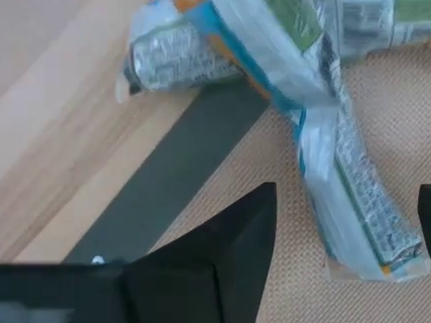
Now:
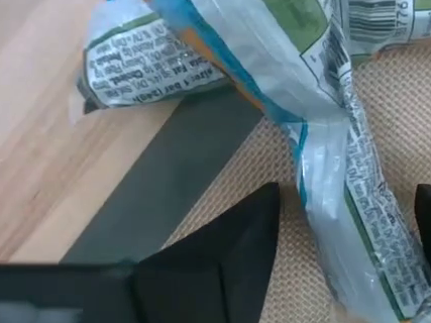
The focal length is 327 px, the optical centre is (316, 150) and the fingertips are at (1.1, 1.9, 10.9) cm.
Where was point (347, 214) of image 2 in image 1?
[337, 177]
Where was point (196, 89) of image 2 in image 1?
[217, 79]
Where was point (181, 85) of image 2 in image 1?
[207, 75]
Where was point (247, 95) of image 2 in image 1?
[257, 86]
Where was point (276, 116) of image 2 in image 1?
[280, 103]
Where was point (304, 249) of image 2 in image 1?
[301, 215]
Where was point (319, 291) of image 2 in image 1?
[313, 251]
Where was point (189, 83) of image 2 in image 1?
[213, 74]
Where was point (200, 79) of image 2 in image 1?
[222, 71]
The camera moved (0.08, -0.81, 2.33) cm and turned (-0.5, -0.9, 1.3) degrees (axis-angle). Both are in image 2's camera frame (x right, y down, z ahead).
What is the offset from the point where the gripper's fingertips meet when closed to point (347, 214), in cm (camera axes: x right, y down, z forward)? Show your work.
Match in image 1: (337, 177)
Lens distortion: small
Corrected for the turn = (337, 177) rotated by (0.5, 0.9, -1.3) degrees = (343, 174)
Disparity in y = 174 - 214 = -40 px
Pixels from centre = 174 - 150 = 24 px
Depth = (focal length * move down - pixels from centre * move ahead) / disparity = (327 * (-0.81) - 24 * 2.33) / (-40) = (-264.87 - 55.92) / (-40) = -320.79 / (-40) = 8.0 cm
Right of the camera = (x - centre x) * depth / focal length = (347 - 316) * 8.0 / 327 = 0.8 cm
Down from the camera = (y - centre y) * depth / focal length = (214 - 150) * 8.0 / 327 = 1.6 cm
From the fingertips = (right, down, depth) - fingertips = (0.8, 1.6, 8.0) - (1.1, 1.9, 10.9) = (-0.3, -0.3, -2.9) cm
If I closed now, would that point be between the fingertips? maybe
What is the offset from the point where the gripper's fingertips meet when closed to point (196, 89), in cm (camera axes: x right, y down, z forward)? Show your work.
Match in image 1: (217, 79)
Lens distortion: small
Corrected for the turn = (217, 79) rotated by (0.5, 0.9, -1.3) degrees = (221, 79)
Disparity in x = 221 - 196 = 25 px
Pixels from centre = 221 - 316 = -95 px
Depth = (focal length * move right - pixels from centre * move ahead) / disparity = (327 * 0.08 - (-95) * 2.33) / 25 = (26.16 - (-221.35)) / 25 = 247.51 / 25 = 9.9 cm
Right of the camera = (x - centre x) * depth / focal length = (196 - 316) * 9.9 / 327 = -3.6 cm
Down from the camera = (y - centre y) * depth / focal length = (89 - 150) * 9.9 / 327 = -1.8 cm
From the fingertips = (right, down, depth) - fingertips = (-3.6, -1.8, 9.9) - (1.1, 1.9, 10.9) = (-4.7, -3.7, -1.0) cm
If I closed now, would that point be between the fingertips? no
